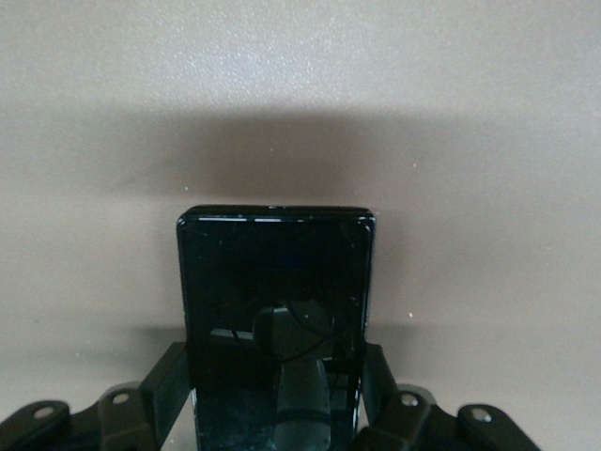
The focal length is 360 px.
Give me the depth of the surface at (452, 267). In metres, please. 0.147
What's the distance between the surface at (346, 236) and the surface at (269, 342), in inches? 1.9
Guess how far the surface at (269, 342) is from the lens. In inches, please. 5.3
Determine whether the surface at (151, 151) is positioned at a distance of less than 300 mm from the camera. yep
